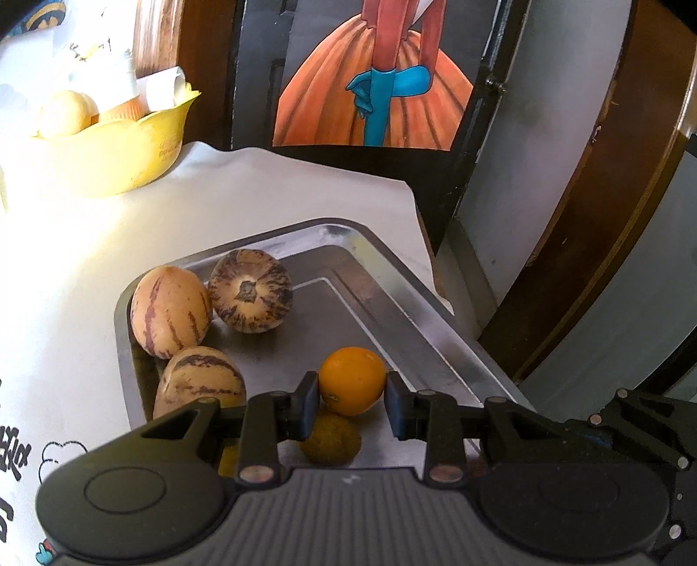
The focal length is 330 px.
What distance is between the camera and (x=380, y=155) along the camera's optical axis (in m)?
0.829

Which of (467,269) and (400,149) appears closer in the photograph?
(400,149)

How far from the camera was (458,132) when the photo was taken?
90.0 centimetres

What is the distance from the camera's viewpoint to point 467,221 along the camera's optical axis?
1404mm

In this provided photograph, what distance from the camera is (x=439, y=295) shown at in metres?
0.270

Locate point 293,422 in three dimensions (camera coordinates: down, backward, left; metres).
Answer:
(0.041, -0.103, 0.020)

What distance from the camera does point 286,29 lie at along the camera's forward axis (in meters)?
0.461

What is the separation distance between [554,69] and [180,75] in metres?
1.166

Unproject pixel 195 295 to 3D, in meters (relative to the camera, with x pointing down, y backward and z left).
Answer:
(-0.003, -0.160, 0.084)

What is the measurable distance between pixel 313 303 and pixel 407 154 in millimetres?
806

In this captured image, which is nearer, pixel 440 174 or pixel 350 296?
pixel 350 296

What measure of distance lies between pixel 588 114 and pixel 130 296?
3.684ft

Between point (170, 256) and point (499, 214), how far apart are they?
1.213 meters

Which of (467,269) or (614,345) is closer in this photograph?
(614,345)

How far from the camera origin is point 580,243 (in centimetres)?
61.5

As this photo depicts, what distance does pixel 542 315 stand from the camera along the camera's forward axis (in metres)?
0.749

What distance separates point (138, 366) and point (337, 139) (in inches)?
28.68

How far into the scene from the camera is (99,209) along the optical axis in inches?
10.15

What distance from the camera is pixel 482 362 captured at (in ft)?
0.610

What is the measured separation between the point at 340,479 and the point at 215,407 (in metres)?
0.054

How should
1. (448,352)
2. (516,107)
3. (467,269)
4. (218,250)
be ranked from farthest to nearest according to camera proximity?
(467,269) > (516,107) > (218,250) > (448,352)

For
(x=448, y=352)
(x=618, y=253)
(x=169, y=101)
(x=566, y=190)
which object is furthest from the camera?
(x=566, y=190)

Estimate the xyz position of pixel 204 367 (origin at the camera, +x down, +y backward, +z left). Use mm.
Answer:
(28, -127, 64)
